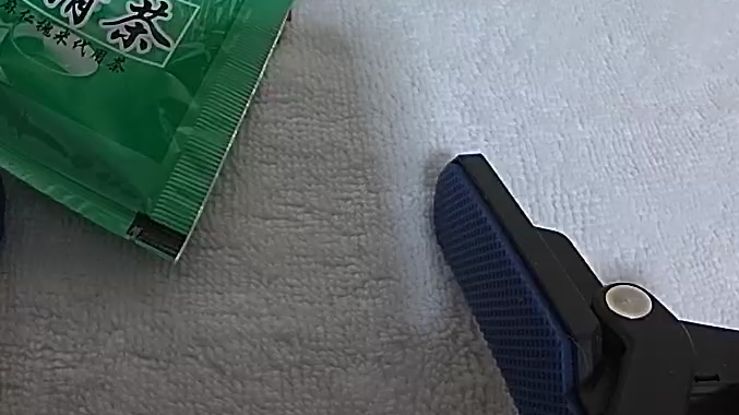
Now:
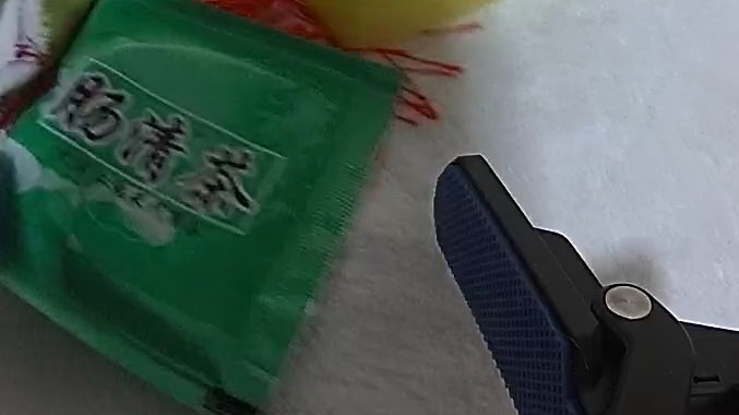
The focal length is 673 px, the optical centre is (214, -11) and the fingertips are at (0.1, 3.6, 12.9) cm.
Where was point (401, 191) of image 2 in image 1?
[313, 47]
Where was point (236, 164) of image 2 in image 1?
[156, 11]
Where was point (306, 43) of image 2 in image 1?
out of view
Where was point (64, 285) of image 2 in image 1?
out of view
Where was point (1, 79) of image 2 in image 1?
out of view
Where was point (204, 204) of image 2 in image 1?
[126, 44]
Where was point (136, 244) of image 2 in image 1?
[60, 75]
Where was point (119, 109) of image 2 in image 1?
out of view
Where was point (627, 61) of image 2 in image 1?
out of view
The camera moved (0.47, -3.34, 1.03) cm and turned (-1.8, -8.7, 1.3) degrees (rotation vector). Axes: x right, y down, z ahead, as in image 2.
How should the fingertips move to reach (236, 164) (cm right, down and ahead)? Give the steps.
Match in image 1: (156, 11)
Lens distortion: small
With the camera's turn undone = (156, 11) rotated by (1.8, 8.7, -1.3) degrees = (259, -10)
Disparity in y = -10 - 164 = -174 px
Pixels from centre = -10 - (-11) = 1 px
Depth = (focal length * move down - pixels from centre * move ahead) / disparity = (673 * (-3.34) - 1 * 1.03) / (-174) = (-2247.82 - 1.03) / (-174) = -2248.85 / (-174) = 12.9 cm
Right of the camera = (x - centre x) * depth / focal length = (236 - 214) * 12.9 / 673 = 0.4 cm
Down from the camera = (y - centre y) * depth / focal length = (164 - (-11)) * 12.9 / 673 = 3.4 cm
From the fingertips = (right, down, depth) - fingertips = (0.4, 3.4, 12.9) - (0.1, 3.6, 12.9) = (0.3, -0.2, 0.0) cm
Is that point where the fingertips would close? yes
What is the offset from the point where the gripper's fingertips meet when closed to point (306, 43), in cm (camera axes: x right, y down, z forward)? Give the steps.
Match in image 1: out of view, so can't triangulate
Estimated depth: about 14.2 cm
Right of the camera = (x - centre x) * depth / focal length = (306 - 214) * 14.2 / 673 = 1.9 cm
Down from the camera = (y - centre y) * depth / focal length = (43 - (-11)) * 14.2 / 673 = 1.1 cm
From the fingertips = (right, down, depth) - fingertips = (1.9, 1.1, 14.2) - (0.1, 3.6, 12.9) = (1.8, -2.5, 1.3) cm
Is that point where the fingertips would close? no
